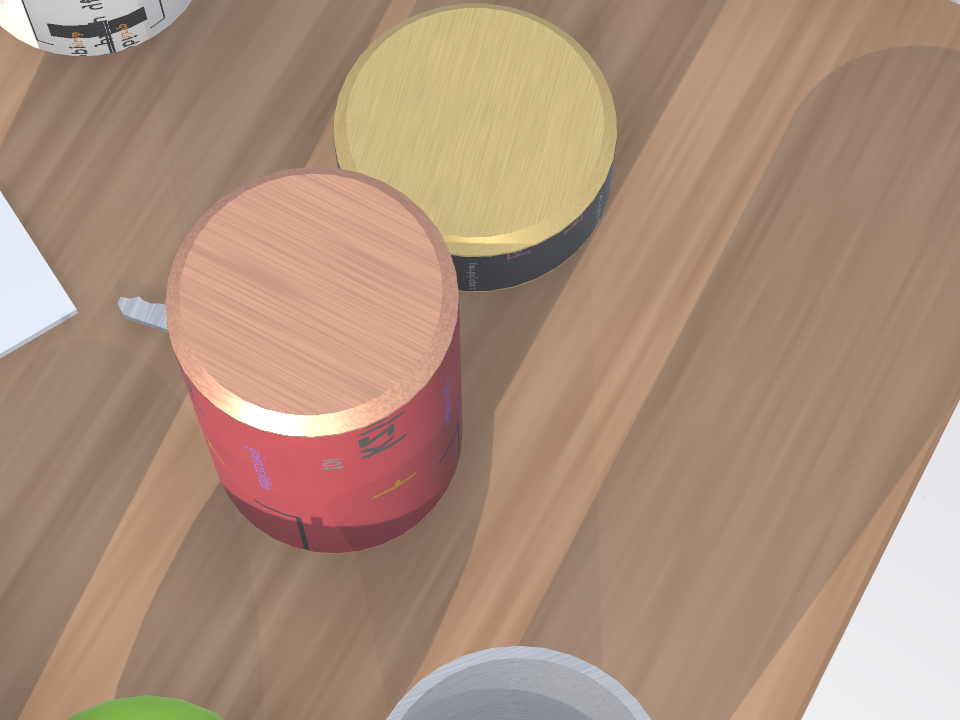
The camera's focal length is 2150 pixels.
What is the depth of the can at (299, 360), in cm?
55.7
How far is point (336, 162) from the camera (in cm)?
67.6
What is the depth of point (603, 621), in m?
0.621
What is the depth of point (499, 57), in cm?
64.9
